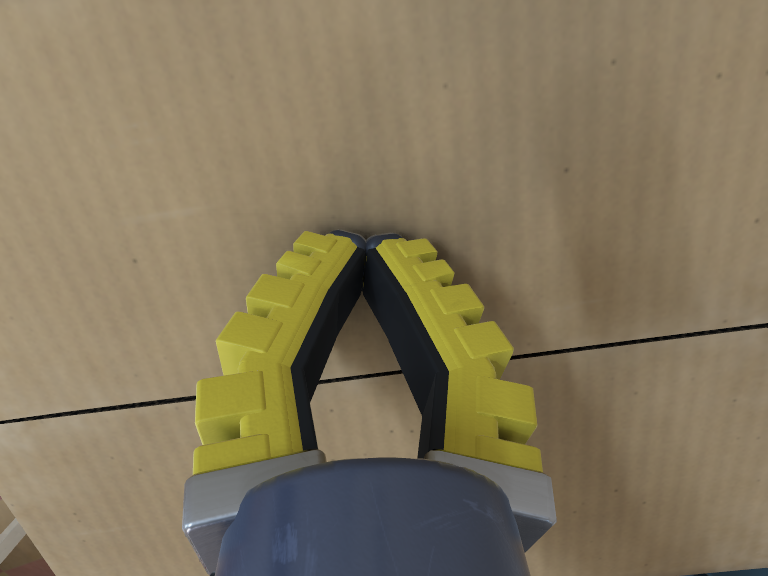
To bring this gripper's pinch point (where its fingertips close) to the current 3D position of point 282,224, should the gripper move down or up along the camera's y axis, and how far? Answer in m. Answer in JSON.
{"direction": "up", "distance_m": 0.020}

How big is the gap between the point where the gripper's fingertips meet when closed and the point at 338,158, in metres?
0.039

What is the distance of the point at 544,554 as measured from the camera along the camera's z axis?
191mm

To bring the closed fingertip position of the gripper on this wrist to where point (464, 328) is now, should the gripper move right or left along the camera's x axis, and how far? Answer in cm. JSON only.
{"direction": "right", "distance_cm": 2.5}

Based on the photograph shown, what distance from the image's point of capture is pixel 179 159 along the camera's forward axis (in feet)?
0.407

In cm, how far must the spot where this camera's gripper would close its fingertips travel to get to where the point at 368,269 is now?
0.6

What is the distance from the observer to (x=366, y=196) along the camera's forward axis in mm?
128

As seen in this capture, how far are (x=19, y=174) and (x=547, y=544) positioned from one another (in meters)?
0.243

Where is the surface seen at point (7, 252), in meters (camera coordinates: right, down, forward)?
(-0.121, -0.011, 0.135)

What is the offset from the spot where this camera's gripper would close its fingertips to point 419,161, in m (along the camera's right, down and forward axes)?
(0.016, -0.038, 0.001)

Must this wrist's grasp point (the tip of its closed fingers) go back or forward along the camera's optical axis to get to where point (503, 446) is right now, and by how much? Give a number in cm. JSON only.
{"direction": "back", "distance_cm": 4.5}

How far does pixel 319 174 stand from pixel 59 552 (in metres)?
0.212

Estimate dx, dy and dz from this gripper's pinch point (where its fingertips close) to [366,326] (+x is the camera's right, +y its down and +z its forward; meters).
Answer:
(0.000, 0.013, 0.023)

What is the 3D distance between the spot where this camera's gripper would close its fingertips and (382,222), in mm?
23

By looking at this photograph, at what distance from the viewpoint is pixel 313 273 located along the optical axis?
0.356 feet

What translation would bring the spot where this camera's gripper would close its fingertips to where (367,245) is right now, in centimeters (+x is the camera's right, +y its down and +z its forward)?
(0.1, -1.3, 0.1)

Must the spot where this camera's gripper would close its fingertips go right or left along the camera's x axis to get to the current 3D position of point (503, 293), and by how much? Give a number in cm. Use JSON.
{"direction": "right", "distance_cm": 4.6}

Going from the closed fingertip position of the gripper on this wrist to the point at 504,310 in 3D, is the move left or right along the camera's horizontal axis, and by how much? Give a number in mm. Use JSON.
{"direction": "right", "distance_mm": 47}

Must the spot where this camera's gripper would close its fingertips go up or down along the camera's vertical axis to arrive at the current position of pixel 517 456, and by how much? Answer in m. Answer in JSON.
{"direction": "down", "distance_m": 0.030}

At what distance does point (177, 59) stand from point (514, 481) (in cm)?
13.0
